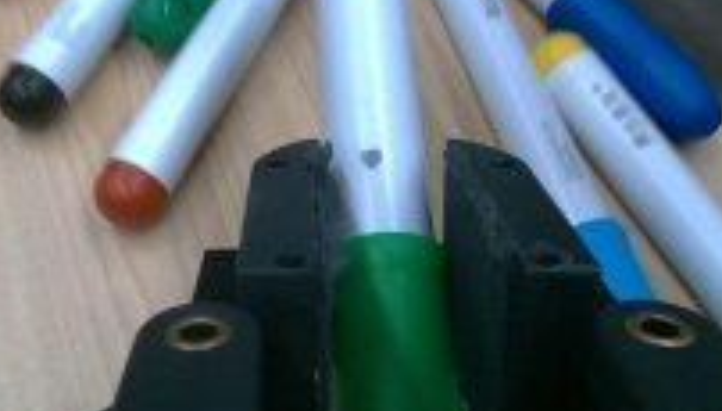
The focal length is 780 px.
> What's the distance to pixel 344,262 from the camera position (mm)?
Around 95 millimetres
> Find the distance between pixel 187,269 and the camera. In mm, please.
Around 163 millimetres
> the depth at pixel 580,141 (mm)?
Around 177 millimetres
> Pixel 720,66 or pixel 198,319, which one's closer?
Pixel 198,319
